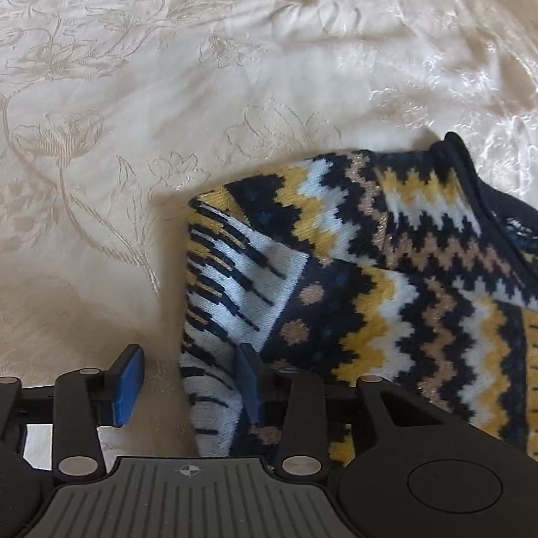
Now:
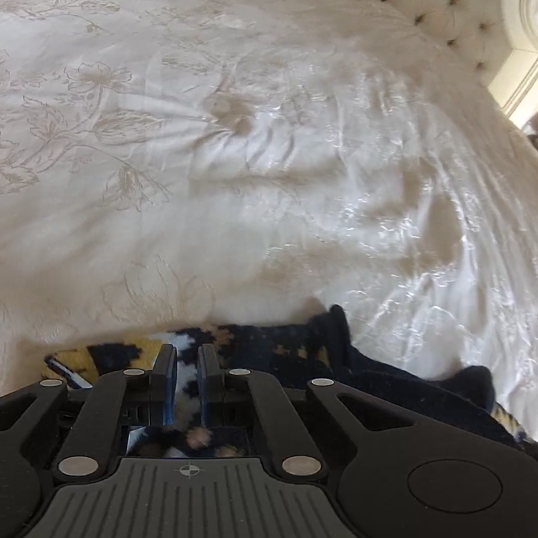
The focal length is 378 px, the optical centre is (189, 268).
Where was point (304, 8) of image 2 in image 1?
out of view
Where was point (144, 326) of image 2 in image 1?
[278, 160]
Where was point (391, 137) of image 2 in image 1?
[444, 9]
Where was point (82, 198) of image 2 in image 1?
[179, 66]
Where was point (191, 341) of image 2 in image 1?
[328, 166]
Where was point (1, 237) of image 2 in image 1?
[105, 109]
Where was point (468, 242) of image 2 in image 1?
out of view
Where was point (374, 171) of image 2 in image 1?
[439, 37]
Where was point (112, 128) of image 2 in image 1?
[186, 14]
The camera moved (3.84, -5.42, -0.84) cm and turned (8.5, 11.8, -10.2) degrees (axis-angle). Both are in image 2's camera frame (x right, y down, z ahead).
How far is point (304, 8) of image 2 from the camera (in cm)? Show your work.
Match in image 1: out of view, so can't triangulate
Estimated depth ≈ 77.4 cm
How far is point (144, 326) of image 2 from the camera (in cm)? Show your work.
Match in image 1: (278, 160)
Lens distortion: too large to triangulate
Estimated depth ≈ 20.7 cm
